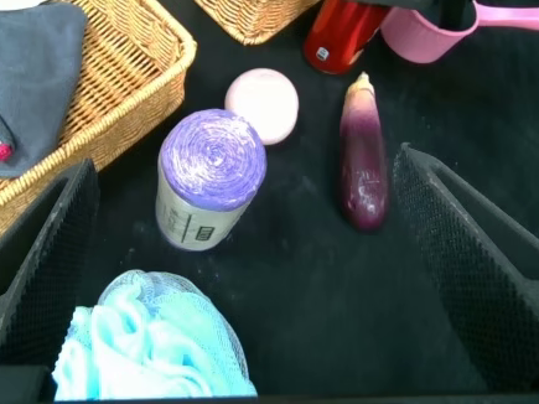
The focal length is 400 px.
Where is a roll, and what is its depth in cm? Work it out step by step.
Pixel: (211, 161)
Endpoints: (161, 150), (246, 206)
Apparent span = √((246 - 161)² + (206 - 150)²) = 102 px
Physical span ≈ 5.9 cm
Depth = focal length · physical span / apparent span = 400 · 5.9 / 102 = 23.1 cm
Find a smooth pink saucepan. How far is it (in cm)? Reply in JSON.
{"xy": [416, 39], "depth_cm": 41.7}
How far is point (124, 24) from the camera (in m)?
0.362
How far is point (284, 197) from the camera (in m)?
0.354
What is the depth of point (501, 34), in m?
0.500
